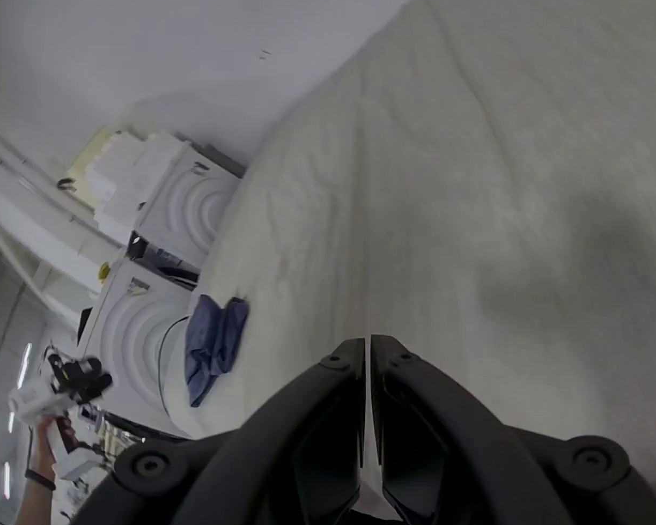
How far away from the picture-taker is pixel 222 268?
859 millimetres

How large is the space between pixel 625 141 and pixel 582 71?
96 mm

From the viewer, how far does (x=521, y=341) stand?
0.17 meters

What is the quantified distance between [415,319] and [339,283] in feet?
0.42

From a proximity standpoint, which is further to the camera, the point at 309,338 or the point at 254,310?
the point at 254,310

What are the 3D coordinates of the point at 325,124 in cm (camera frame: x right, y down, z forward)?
(-1.1, -32.4, 67.1)

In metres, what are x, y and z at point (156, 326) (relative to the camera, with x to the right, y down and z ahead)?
(-0.643, 0.259, 1.043)

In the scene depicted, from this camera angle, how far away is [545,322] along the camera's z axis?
16.2cm

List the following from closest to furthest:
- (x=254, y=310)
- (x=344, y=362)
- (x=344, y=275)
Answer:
(x=344, y=362) < (x=344, y=275) < (x=254, y=310)

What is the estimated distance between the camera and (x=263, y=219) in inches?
28.41

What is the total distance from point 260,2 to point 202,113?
0.66 m

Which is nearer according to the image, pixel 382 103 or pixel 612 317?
pixel 612 317

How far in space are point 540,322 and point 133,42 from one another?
5.623ft

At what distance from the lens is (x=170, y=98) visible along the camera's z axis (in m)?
1.28

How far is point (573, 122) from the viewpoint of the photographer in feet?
0.57

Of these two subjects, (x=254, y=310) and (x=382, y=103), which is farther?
(x=254, y=310)

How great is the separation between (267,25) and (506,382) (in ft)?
4.25

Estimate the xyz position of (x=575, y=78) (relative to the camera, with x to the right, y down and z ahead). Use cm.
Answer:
(22.0, -15.8, 17.5)

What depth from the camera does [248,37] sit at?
98.0 centimetres

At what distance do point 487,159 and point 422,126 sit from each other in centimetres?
13.2

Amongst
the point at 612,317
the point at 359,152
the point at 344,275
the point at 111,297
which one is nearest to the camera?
the point at 612,317

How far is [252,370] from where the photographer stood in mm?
459

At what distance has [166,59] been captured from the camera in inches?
42.90
